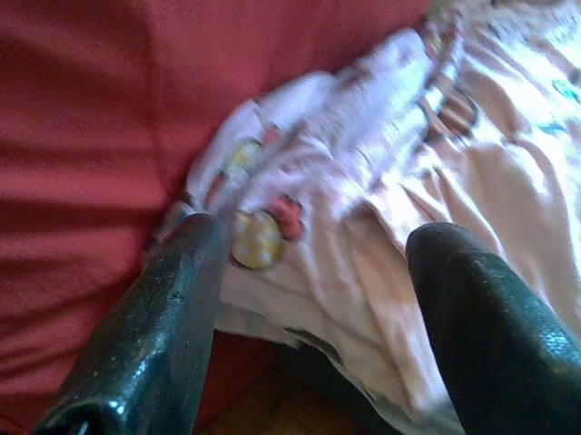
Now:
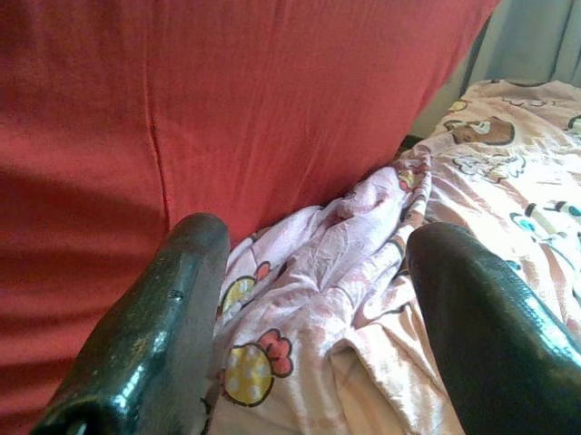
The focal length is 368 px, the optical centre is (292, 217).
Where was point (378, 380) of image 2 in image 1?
[398, 242]
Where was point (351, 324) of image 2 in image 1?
[371, 187]
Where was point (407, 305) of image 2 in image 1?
[431, 169]
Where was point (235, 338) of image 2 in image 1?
[241, 205]
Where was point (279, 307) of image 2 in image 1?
[289, 173]
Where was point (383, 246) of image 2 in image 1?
[406, 109]
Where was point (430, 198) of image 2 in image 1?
[461, 64]
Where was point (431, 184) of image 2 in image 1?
[462, 50]
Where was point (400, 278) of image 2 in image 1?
[423, 147]
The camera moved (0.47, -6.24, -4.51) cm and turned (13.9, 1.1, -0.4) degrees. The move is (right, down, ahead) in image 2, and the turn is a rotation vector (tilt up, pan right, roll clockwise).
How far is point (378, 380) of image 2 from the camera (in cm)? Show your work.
Match in image 1: (398, 242)
Lens distortion: small
With the camera's turn undone = (398, 242) rotated by (-13.9, -1.1, 0.4) degrees = (395, 335)
Shift in y = 335 - 380 = -45 px
Pixels from centre = 335 - 217 = 118 px
Depth = (focal length * move down - pixels from centre * move ahead) / shift = (368 * (-6.24) - 118 * (-4.51)) / (-45) = (-2296.32 - (-532.18)) / (-45) = -1764.14 / (-45) = 39.2 cm
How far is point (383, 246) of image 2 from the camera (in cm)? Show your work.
Match in image 1: (406, 109)
Lens distortion: small
With the camera's turn undone = (406, 109) rotated by (-13.9, -1.1, 0.4) degrees = (394, 202)
Shift in y = 202 - 246 = -44 px
Pixels from centre = 202 - 217 = -15 px
Depth = (focal length * move down - pixels from centre * move ahead) / shift = (368 * (-6.24) - (-15) * (-4.51)) / (-44) = (-2296.32 - 67.65) / (-44) = -2363.97 / (-44) = 53.7 cm
